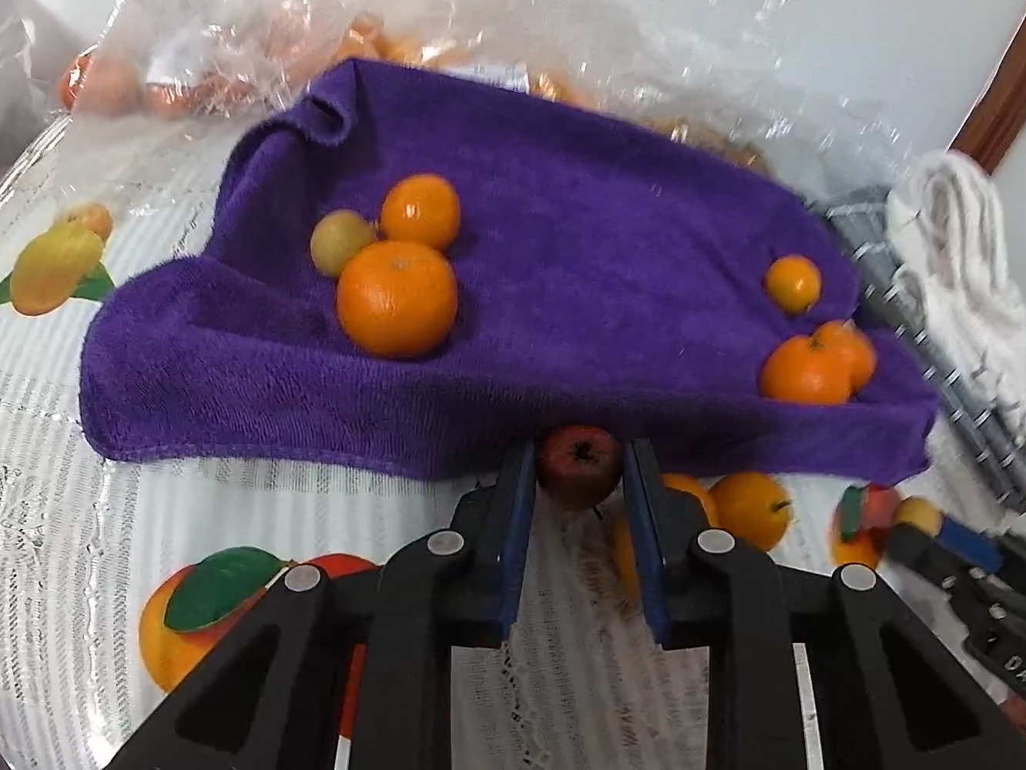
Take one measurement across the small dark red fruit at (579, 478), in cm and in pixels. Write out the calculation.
Physical size ~ 2.3 cm
Edges: (579, 425), (579, 509)
Apparent size = 509 - 425 = 84 px
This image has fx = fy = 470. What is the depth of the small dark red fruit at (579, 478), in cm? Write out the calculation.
Depth = focal length * physical size / apparent size = 470 * 2.3 / 84 = 12.9 cm
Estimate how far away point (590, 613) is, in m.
0.122
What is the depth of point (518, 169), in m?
0.254
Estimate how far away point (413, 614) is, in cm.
5.6
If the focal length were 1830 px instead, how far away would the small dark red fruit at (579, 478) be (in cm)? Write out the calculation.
Depth = focal length * physical size / apparent size = 1830 * 2.3 / 84 = 50.1 cm
